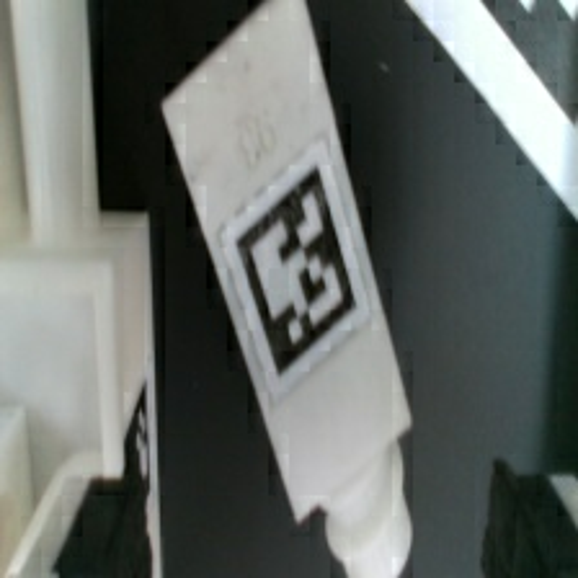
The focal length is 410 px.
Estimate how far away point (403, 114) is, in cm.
11.4
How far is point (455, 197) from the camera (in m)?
0.119
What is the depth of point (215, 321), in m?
0.120
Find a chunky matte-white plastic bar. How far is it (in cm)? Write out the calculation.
Location: (256, 140)
Opposite edges: (231, 313), (371, 278)
Size in pixels = sqrt((371 - 231)**2 + (313 - 278)**2) = 144 px
Actual size ~ 3.1 cm
Depth = focal length * actual size / size in pixels = 410 * 3.1 / 144 = 8.8 cm
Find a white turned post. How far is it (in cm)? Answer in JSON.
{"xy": [50, 37], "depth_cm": 9.4}
